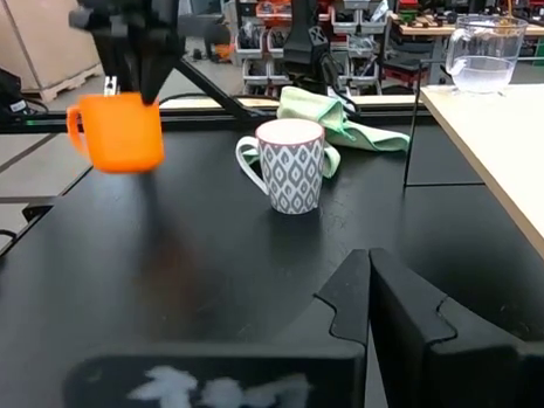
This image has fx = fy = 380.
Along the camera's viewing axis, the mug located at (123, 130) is 434 mm out.
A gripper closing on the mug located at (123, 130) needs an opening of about 108 mm.
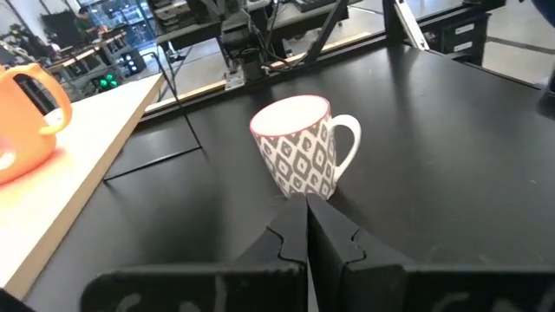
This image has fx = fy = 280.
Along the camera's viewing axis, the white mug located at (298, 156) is 272 mm out.
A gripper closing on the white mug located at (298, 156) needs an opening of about 101 mm.
